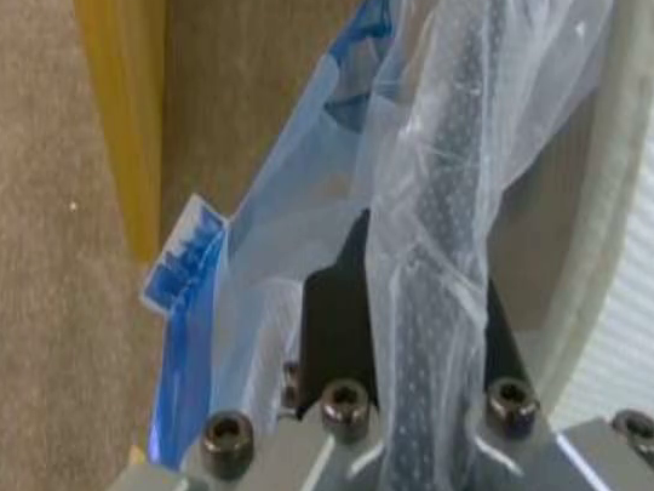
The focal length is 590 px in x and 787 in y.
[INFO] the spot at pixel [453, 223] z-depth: 4.3 inches
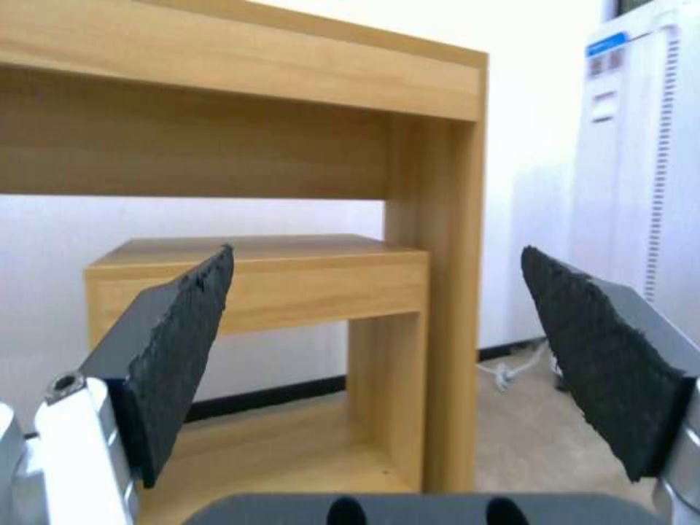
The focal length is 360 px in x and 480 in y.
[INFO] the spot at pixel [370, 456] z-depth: 34.6 inches
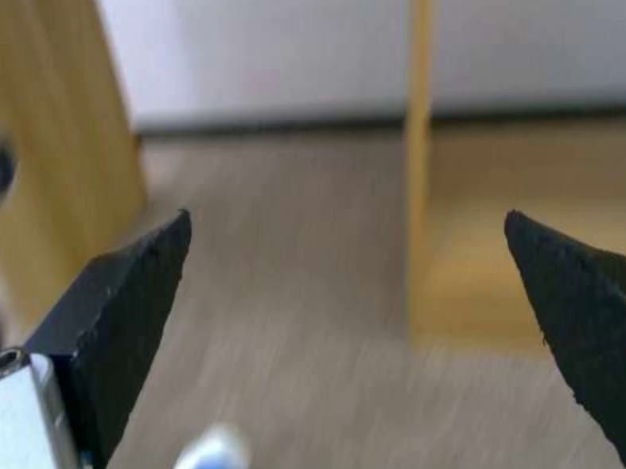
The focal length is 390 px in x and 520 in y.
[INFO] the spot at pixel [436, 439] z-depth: 21.2 inches
